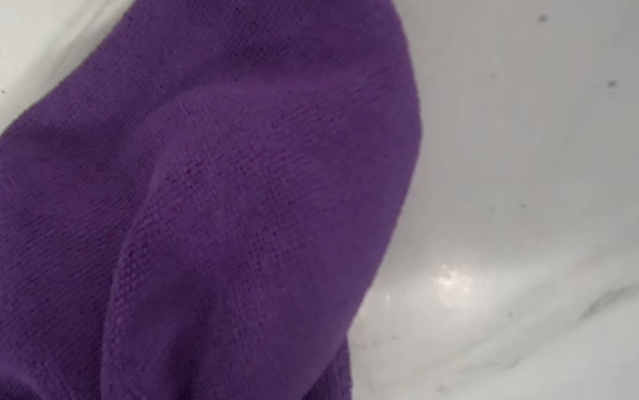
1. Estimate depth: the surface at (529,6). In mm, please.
Roughly 105 mm.
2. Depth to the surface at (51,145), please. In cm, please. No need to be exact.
Roughly 10 cm.
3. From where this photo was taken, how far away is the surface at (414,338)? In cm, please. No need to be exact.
Roughly 13 cm.
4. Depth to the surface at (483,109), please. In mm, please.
Roughly 111 mm.
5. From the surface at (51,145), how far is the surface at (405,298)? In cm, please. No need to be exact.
Roughly 11 cm.
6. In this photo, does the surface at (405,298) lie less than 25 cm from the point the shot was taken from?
Yes.
